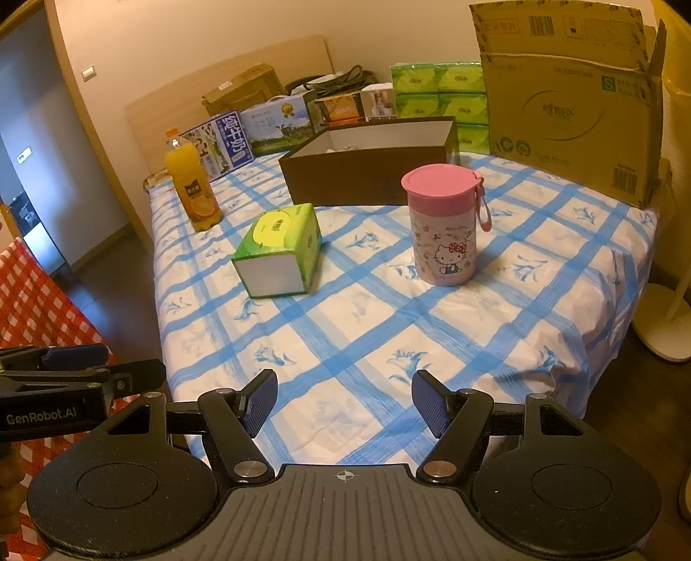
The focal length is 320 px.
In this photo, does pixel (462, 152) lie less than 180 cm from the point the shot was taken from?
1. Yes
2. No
1

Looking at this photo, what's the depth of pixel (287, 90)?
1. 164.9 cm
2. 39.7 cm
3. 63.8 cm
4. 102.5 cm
1

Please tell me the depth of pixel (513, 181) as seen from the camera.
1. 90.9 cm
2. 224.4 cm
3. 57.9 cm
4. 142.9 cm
3

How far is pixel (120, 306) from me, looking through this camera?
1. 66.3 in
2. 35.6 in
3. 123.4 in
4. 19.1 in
1

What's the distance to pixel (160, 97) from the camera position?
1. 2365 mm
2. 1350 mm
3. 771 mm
2

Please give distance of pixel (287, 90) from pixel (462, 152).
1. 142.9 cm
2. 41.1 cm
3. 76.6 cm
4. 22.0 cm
1

